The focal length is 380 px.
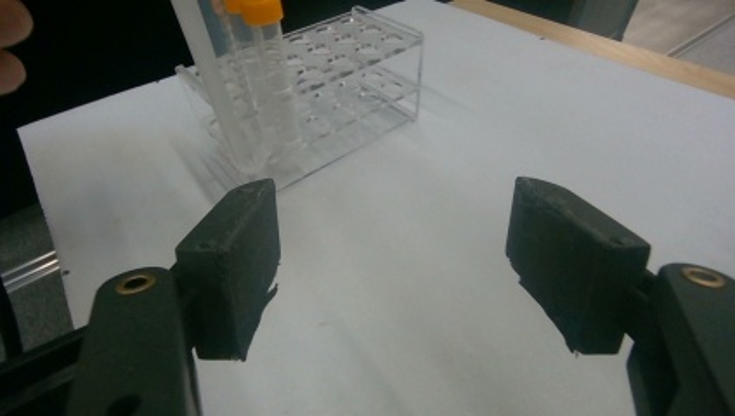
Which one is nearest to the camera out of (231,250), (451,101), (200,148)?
(231,250)

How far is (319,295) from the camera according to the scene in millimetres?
209

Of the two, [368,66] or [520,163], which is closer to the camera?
[368,66]

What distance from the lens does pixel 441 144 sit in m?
0.297

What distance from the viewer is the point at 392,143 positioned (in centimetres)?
30.2

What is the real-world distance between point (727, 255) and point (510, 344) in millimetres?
145

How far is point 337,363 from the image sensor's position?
183 mm

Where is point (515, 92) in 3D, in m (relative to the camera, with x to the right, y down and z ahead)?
(0.137, -0.106, 0.347)

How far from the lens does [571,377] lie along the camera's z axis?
0.173 metres

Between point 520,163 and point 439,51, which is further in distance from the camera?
point 439,51

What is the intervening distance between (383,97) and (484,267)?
15.2 cm

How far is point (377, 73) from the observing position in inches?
12.45

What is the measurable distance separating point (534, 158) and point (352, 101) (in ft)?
0.473

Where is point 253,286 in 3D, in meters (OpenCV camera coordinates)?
(-0.025, 0.017, 0.083)

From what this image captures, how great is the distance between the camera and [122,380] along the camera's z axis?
49 millimetres

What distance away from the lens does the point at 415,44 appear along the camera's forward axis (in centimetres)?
26.9

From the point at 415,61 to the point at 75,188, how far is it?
325mm

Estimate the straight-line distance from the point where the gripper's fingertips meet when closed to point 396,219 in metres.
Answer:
0.133

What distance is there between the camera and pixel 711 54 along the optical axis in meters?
1.828

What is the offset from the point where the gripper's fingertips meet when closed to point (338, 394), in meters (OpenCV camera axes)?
(-0.022, 0.079, 0.060)

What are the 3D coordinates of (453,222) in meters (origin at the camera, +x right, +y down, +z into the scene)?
(0.055, 0.009, 0.241)

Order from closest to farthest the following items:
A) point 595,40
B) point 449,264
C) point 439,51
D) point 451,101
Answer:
point 449,264 < point 451,101 < point 439,51 < point 595,40

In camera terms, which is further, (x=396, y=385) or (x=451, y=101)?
(x=451, y=101)

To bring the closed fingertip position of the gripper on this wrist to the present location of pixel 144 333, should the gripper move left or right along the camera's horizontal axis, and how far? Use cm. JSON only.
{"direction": "left", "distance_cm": 4.3}

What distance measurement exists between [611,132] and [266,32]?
0.889 feet

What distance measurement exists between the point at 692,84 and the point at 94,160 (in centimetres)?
56.1

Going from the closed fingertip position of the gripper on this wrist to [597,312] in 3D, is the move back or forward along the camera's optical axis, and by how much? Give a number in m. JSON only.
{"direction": "back", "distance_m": 0.045}
